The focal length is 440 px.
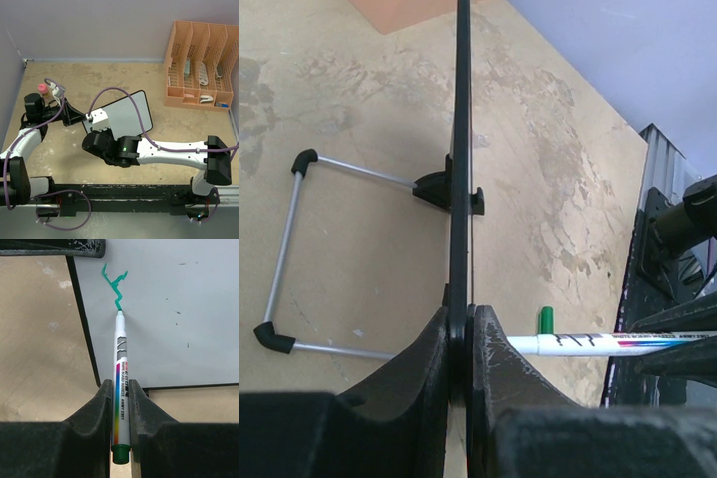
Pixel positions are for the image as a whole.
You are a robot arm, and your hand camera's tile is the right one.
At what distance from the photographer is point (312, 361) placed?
28.8cm

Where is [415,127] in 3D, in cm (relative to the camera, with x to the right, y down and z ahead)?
(-6.3, -11.4, 45.0)

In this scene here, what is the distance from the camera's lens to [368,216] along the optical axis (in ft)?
1.201

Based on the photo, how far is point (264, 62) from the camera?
378 millimetres

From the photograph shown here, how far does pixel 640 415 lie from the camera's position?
3.3cm

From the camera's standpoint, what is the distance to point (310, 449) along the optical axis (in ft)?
0.104

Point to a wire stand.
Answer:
[282,258]

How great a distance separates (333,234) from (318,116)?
4.54 inches

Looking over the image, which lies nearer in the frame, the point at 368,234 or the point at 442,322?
the point at 442,322

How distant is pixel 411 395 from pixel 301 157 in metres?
0.316

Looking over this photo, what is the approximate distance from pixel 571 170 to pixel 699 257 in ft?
0.850

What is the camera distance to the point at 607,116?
74.1cm

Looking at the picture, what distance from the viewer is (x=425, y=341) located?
4.24 inches

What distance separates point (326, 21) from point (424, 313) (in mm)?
314

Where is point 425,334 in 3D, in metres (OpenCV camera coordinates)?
(-0.013, 0.025, 0.113)

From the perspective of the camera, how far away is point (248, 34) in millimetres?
382

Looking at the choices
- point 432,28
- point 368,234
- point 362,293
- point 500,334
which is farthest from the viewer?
point 432,28
